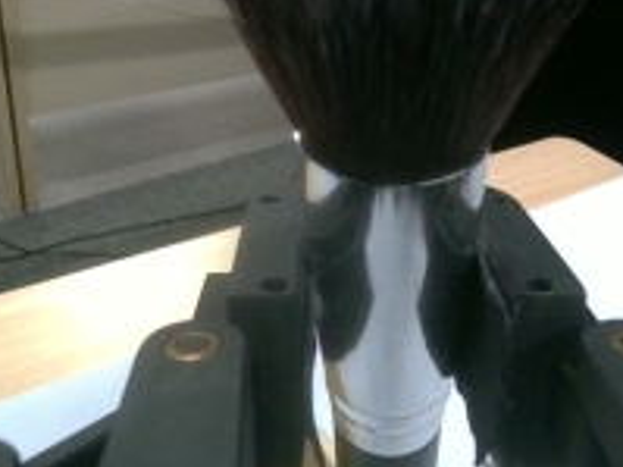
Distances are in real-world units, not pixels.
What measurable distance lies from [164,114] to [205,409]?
5.277 ft

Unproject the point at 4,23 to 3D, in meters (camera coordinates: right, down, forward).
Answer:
(-0.582, -0.398, 1.265)

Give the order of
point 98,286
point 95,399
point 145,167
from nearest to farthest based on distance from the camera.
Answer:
point 95,399, point 98,286, point 145,167

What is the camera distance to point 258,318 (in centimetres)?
7.7

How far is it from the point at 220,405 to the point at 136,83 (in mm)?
1542

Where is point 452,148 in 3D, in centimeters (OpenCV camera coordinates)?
(1.5, -0.9, 7.4)

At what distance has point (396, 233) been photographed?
0.257 feet

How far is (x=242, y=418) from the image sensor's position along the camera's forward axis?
0.204 feet

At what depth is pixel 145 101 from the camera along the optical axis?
61.24 inches

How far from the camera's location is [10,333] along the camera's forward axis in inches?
15.59

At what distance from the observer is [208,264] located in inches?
18.29

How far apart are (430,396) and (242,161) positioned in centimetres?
176.3

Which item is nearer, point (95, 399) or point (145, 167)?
point (95, 399)

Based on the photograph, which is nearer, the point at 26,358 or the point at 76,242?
the point at 26,358

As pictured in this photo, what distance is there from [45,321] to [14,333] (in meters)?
0.02

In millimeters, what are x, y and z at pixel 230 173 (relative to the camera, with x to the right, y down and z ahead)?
(-214, -157, 1779)

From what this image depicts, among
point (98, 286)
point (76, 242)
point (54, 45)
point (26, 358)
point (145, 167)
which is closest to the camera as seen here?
point (26, 358)

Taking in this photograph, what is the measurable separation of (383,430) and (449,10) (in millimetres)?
60

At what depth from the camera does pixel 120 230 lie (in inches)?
60.51

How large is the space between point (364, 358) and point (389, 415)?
1.1cm

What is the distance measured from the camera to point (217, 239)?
1.610ft

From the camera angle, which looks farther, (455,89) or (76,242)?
(76,242)

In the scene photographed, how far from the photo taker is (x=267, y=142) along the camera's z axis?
73.27 inches
